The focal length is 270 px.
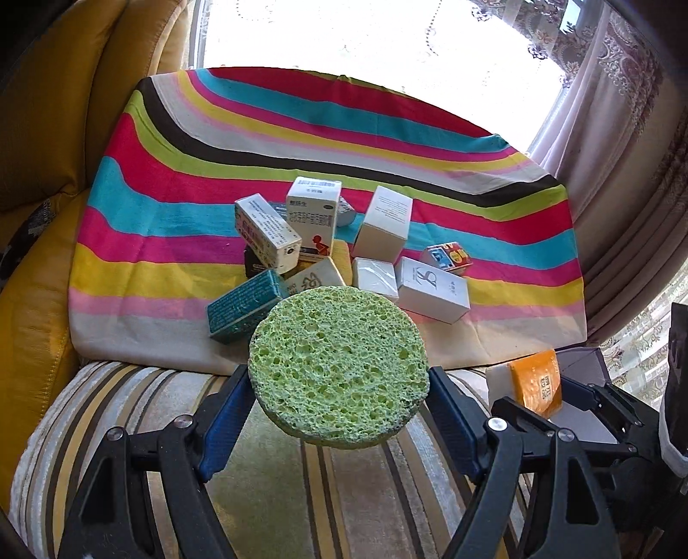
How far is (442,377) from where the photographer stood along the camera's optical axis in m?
0.098

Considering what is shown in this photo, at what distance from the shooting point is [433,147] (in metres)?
0.577

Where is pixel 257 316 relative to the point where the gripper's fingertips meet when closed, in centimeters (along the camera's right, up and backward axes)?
(-6.1, 2.0, -6.2)

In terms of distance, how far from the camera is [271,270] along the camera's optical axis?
0.195 metres

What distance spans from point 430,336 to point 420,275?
2.52 inches

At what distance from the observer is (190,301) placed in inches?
8.78

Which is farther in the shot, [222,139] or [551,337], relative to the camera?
[222,139]

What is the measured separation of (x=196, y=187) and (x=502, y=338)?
0.462 metres

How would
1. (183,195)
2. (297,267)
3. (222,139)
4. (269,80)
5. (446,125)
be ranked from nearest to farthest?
(297,267), (183,195), (222,139), (269,80), (446,125)

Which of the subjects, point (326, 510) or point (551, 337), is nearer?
point (326, 510)

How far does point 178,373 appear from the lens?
17.9 cm

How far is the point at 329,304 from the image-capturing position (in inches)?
4.80

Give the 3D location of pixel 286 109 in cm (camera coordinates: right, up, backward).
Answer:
(-11.8, 42.2, -47.6)

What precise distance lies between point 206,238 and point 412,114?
58.0 centimetres

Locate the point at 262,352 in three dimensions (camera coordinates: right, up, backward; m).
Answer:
(-0.032, -0.023, -0.104)

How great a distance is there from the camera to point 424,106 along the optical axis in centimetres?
52.7

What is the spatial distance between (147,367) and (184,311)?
0.207 feet

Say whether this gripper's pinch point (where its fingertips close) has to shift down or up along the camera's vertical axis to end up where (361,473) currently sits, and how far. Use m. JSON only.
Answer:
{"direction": "down", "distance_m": 0.055}

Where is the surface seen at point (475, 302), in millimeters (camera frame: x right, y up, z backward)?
(176, -6, -312)

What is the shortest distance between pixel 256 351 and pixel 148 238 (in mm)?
257

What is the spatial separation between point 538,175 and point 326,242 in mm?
596

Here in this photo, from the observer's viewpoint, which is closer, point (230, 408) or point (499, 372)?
point (230, 408)

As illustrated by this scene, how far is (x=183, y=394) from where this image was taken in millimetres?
146

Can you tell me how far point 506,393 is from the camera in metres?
0.136

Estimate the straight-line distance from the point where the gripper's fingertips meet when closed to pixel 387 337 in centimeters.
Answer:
3.3

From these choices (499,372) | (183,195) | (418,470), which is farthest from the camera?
(183,195)

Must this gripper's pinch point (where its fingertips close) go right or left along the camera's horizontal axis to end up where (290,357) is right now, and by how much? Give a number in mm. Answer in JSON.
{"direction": "left", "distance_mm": 19}
